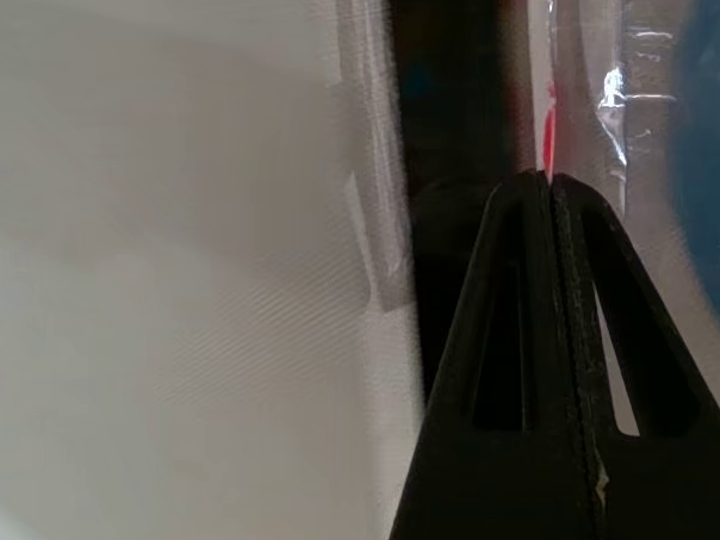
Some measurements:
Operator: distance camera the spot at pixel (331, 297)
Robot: The spot at pixel (331, 297) has a depth from the camera of 18.5 cm.
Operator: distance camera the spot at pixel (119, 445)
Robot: The spot at pixel (119, 445) has a depth from the camera of 30.5 cm.
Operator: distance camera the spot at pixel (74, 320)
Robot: The spot at pixel (74, 320) has a depth from the camera of 28.4 cm.
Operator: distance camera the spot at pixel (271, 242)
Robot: The spot at pixel (271, 242) has a depth from the camera of 19.0 cm.
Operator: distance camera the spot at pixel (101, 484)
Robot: The spot at pixel (101, 484) has a depth from the camera of 33.5 cm.
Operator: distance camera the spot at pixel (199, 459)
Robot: The spot at pixel (199, 459) has a depth from the camera of 26.4 cm.
